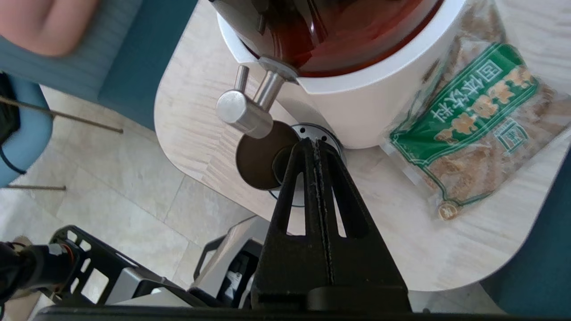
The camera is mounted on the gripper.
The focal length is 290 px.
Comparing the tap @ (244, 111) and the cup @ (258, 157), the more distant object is the cup.
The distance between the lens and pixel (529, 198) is 357 millimetres.
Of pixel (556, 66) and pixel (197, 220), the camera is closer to pixel (556, 66).
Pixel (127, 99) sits 1047 millimetres from the camera.
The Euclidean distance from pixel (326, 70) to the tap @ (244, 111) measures 69 millimetres.
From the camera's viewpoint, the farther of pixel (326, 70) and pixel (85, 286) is pixel (85, 286).
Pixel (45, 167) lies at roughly 1857 millimetres from the camera.
